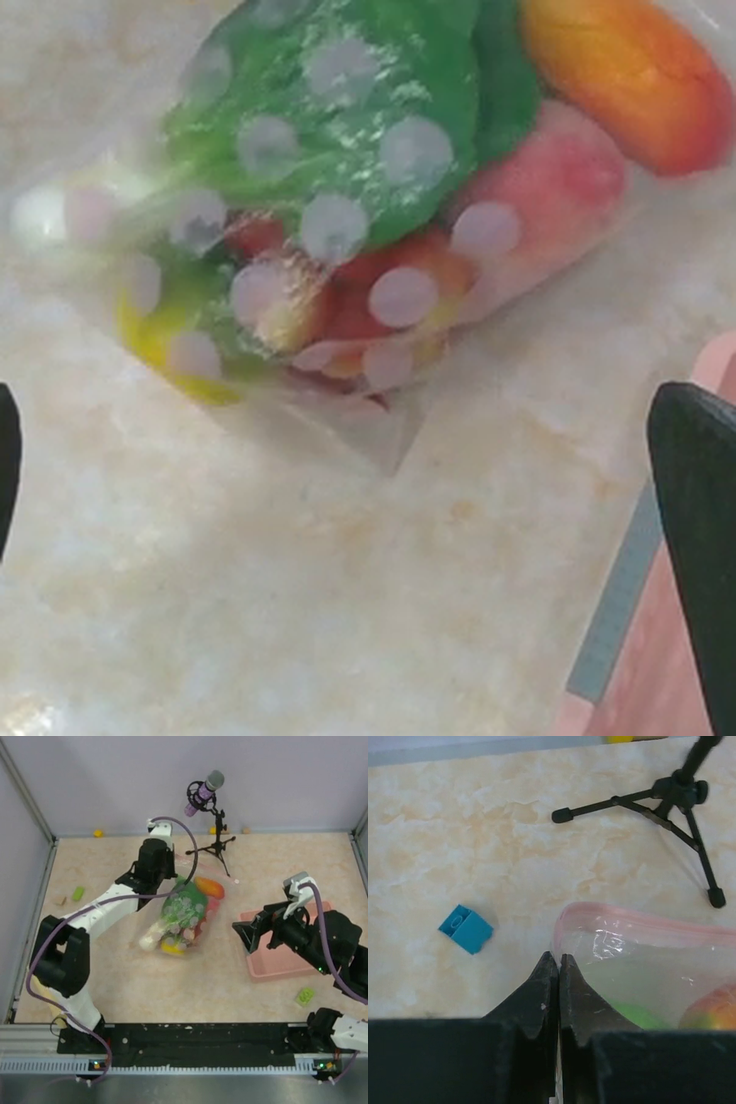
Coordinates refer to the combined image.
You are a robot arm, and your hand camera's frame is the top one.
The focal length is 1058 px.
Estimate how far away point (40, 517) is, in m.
0.50
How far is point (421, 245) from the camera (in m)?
0.40
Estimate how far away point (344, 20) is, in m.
0.39
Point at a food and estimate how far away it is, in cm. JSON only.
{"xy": [377, 128], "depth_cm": 38.3}
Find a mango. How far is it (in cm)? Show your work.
Pixel: (631, 54)
Edge pixels: (583, 108), (664, 13)
Apparent span = sqrt((664 - 583)^2 + (108 - 13)^2) = 125 px
True span ≈ 4.9 cm
Distance = focal length * true span / apparent span = 1058 * 4.9 / 125 = 41.5 cm
